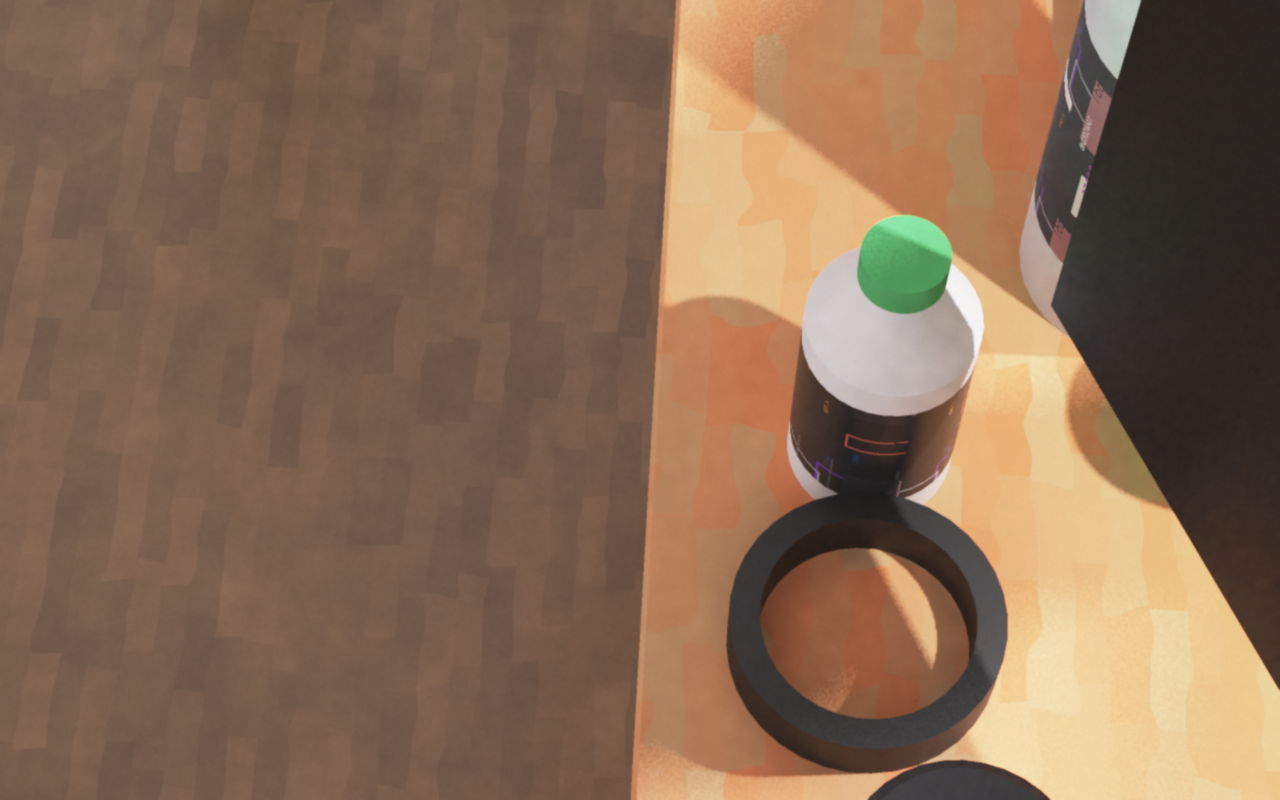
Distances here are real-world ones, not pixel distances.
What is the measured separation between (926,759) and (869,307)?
16.4 cm

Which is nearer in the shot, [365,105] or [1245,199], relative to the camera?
[1245,199]

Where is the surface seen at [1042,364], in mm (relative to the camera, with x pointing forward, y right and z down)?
(966, 152, -13)

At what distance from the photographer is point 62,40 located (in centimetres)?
219.6

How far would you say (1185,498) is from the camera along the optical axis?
763 millimetres

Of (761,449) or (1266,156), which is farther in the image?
(761,449)

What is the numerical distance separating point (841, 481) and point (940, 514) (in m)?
0.037

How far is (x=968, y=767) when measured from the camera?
77.2 cm

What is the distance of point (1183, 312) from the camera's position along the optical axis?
28.23 inches

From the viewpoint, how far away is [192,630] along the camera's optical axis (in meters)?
1.932

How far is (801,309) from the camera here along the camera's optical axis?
976 mm

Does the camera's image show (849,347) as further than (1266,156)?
Yes

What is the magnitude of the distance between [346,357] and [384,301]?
0.060m

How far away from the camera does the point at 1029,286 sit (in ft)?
3.210

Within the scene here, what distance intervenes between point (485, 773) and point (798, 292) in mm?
970

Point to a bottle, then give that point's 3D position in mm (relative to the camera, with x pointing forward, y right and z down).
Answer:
(884, 365), at (846, 81, -11)

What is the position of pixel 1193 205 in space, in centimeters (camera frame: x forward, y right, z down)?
(68.7, 14.9, -5.2)

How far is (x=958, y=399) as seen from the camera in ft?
2.872
